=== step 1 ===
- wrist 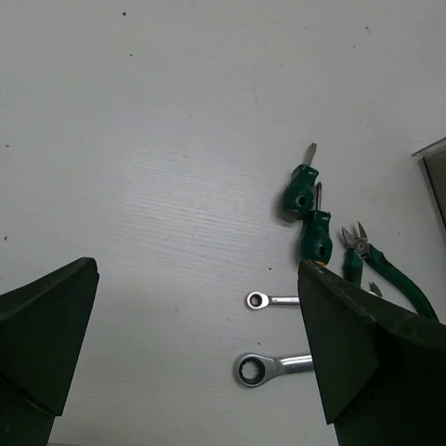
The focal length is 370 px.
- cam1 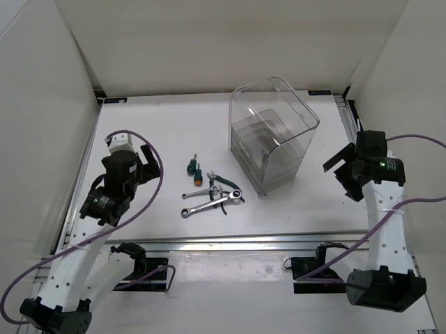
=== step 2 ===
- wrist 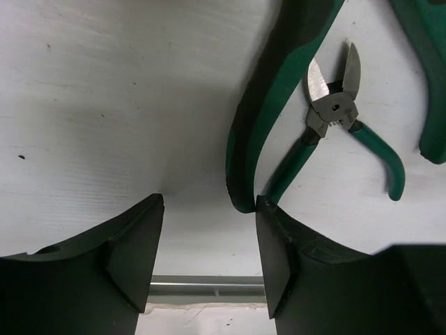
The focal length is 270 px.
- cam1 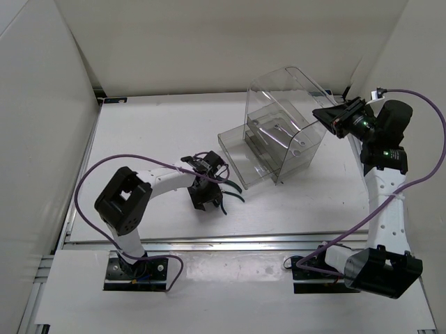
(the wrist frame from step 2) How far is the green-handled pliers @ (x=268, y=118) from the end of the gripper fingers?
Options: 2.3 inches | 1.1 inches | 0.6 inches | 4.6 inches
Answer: 2.3 inches
